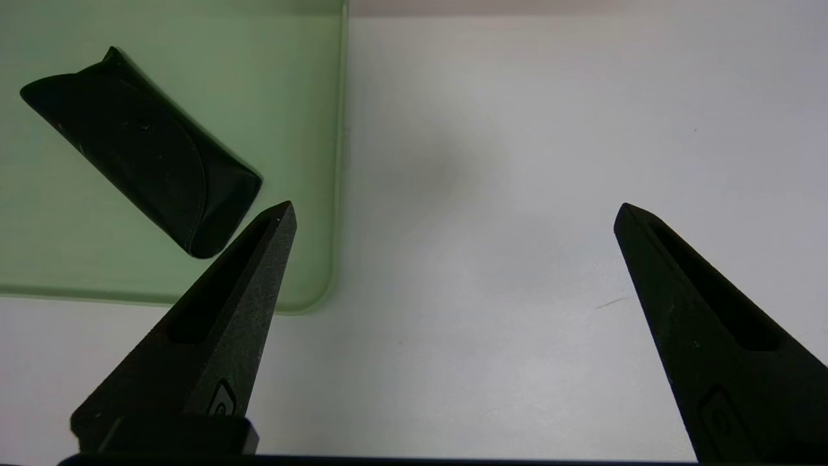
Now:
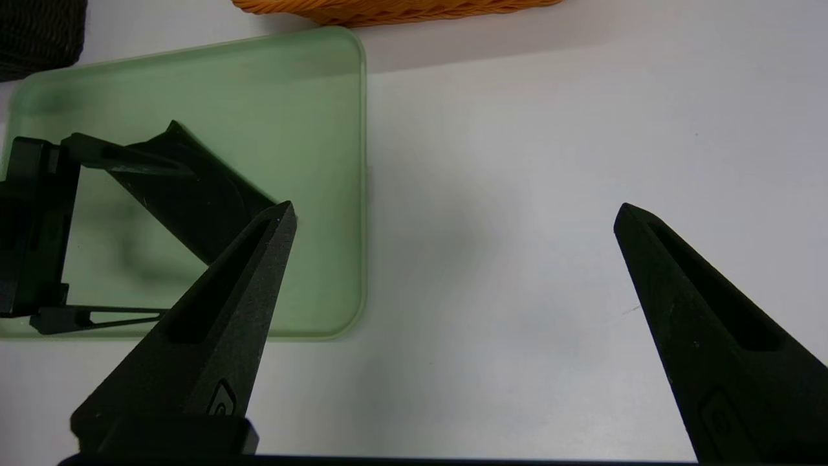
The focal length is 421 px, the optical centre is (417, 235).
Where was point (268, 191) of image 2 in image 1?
[229, 146]
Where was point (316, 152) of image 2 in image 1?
[286, 104]
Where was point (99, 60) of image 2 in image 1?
out of view
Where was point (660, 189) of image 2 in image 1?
[652, 183]
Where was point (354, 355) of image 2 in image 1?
[321, 330]
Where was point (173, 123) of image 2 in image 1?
[112, 51]
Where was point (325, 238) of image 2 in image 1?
[294, 204]
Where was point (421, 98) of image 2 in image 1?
[409, 52]
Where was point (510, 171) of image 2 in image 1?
[501, 148]
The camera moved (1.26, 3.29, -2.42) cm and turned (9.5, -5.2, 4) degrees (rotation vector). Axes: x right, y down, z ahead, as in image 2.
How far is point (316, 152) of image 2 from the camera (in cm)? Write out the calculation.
In image 1: (286, 104)
Lens distortion: small
Without the rotation = (286, 104) rotated by (-9.5, 5.2, -4) degrees = (325, 187)
Parallax in y = 187 - 152 = 35 px
Pixels from centre = 187 - 235 = -48 px
Depth = (focal length · move down - pixels from centre · move ahead) / parallax = (421 · 3.29 - (-48) · (-2.42)) / 35 = (1385.09 - 116.16) / 35 = 1268.93 / 35 = 36.3 cm
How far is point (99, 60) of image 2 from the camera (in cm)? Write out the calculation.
In image 1: out of view, so can't triangulate
Depth by eye ≈ 43.0 cm
